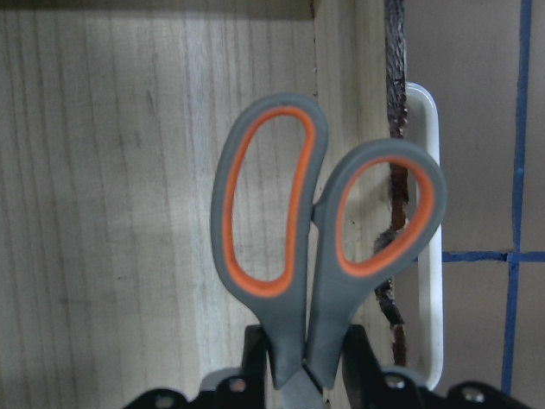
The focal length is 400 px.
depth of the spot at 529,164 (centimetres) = 35.3
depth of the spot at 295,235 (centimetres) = 13.8
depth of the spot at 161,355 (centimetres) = 22.6
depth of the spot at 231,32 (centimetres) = 21.7
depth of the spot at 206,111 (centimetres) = 21.9
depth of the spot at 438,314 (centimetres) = 21.4
